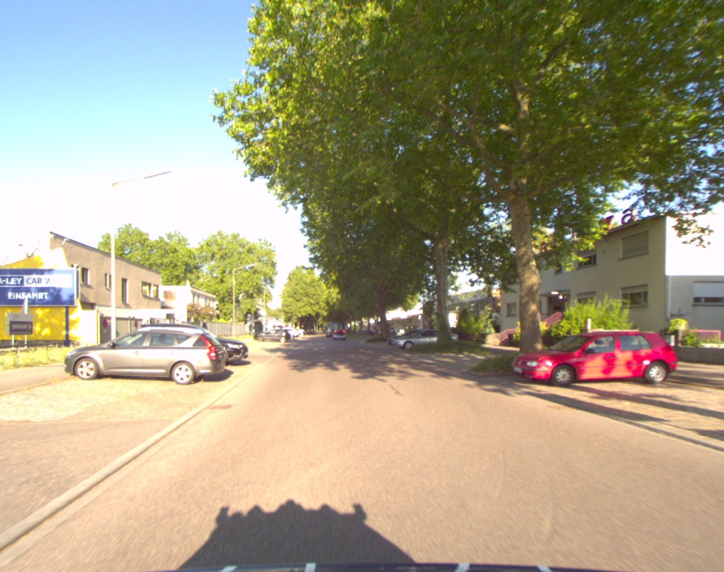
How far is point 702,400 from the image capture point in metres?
10.5

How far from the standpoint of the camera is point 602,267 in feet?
111

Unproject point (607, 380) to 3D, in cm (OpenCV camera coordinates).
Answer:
(690, 280, 1366)

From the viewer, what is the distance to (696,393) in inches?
447

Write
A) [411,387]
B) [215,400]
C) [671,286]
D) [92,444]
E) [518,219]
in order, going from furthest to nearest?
[671,286]
[518,219]
[411,387]
[215,400]
[92,444]

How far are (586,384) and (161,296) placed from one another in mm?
55278

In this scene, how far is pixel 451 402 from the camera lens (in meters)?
9.99

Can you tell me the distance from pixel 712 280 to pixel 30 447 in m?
33.2

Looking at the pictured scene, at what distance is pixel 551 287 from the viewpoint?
134 feet

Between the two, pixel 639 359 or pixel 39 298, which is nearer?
pixel 639 359

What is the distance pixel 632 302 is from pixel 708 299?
17.2 feet

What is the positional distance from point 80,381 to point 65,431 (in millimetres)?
5389

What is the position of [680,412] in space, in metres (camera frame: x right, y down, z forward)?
(5.92, 2.45, 9.09)

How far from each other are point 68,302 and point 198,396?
2043cm

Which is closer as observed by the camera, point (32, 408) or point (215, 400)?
point (32, 408)

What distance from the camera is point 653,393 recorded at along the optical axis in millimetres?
11299

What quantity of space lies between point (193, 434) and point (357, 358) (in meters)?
14.3

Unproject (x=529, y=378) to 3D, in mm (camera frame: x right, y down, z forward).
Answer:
(4496, 2597, 12855)

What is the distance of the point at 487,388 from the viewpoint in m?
12.3

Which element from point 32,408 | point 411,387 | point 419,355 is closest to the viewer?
point 32,408

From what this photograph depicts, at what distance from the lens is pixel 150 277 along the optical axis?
154 feet

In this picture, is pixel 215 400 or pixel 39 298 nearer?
pixel 215 400

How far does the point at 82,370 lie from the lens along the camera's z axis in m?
11.3
